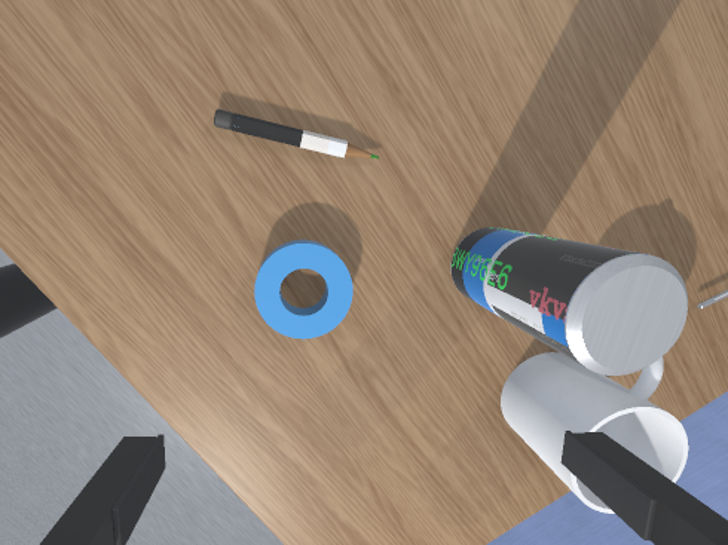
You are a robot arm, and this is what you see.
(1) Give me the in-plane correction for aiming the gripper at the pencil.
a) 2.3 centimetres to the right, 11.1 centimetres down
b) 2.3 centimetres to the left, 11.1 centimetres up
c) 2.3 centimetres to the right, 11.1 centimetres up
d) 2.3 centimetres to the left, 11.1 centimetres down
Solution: b
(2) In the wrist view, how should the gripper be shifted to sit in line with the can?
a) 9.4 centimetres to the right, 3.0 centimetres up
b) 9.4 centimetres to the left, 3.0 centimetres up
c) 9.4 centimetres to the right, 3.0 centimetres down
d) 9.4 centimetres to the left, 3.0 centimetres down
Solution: a
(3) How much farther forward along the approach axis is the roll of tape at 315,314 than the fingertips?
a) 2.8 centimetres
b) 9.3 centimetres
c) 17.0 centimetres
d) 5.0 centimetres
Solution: c
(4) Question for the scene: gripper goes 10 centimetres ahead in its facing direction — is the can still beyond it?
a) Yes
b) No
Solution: b
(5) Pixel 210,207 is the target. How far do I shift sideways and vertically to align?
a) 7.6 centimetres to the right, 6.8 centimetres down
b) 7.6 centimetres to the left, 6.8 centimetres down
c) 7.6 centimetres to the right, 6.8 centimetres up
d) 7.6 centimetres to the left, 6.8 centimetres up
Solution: d
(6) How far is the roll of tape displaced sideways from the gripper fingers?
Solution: 0.7 centimetres to the left
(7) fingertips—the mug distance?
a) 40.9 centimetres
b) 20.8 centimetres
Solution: b
